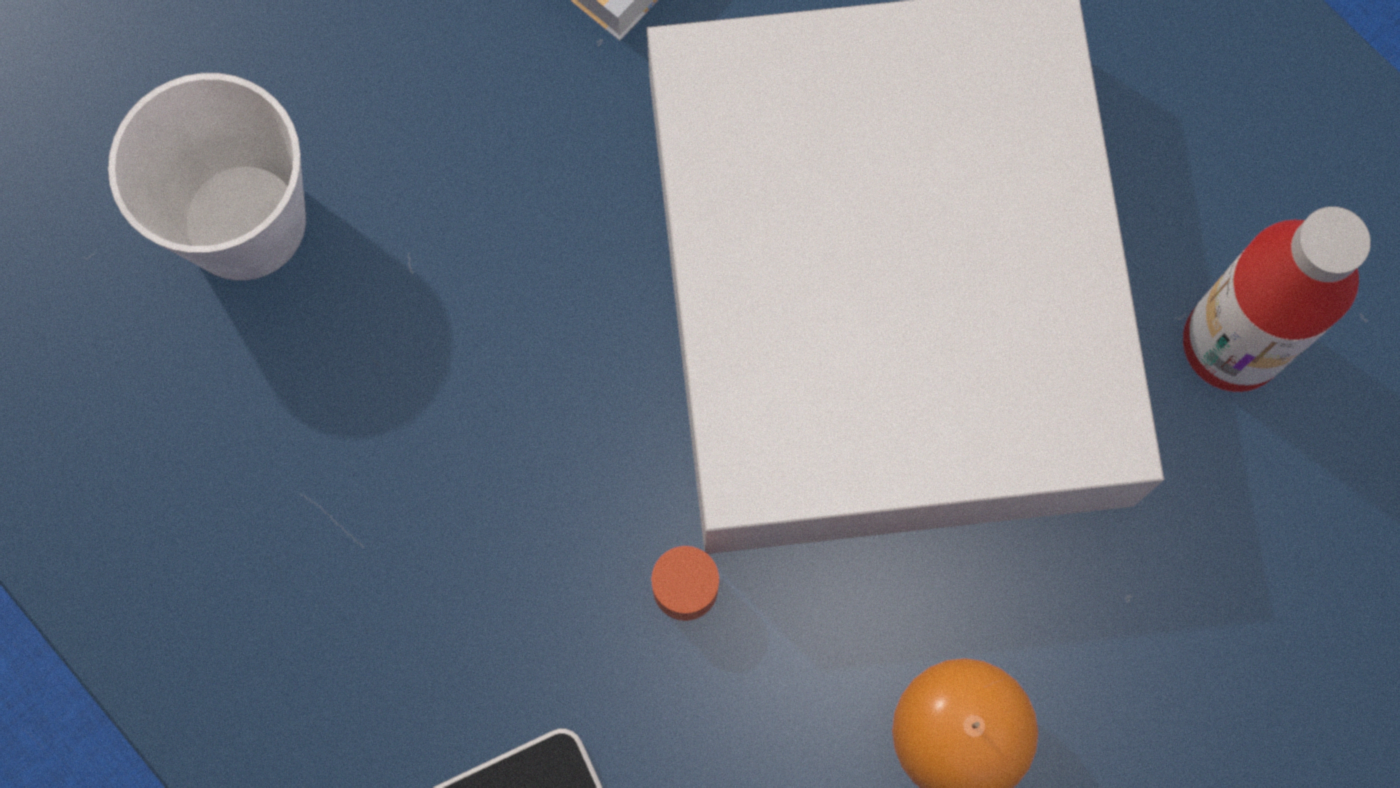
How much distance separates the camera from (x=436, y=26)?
40.98 inches

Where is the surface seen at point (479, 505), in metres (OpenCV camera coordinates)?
(-0.110, 0.056, 0.977)

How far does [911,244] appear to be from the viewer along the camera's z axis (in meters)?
0.94

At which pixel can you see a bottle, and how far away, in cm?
[1276, 299], 87.6 cm

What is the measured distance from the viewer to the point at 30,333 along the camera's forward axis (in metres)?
1.00

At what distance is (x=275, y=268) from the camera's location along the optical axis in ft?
3.29

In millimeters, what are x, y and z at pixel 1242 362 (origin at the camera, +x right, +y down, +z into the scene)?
(262, -15, 946)

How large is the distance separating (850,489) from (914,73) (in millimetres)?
212

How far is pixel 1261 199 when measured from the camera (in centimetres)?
101.9

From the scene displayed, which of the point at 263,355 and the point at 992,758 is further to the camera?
the point at 263,355

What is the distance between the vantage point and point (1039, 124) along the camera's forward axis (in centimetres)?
95.8

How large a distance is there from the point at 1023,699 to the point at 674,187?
0.29 meters

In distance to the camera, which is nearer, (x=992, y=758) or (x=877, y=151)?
(x=992, y=758)

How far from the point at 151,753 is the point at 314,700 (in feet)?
0.27

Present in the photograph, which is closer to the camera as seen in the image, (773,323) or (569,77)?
(773,323)

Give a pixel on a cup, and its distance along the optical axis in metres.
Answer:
[212, 174], 1.014 metres

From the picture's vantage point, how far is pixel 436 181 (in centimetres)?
101.9

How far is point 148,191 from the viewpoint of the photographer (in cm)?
96.5

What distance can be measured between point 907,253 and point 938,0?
0.438 feet
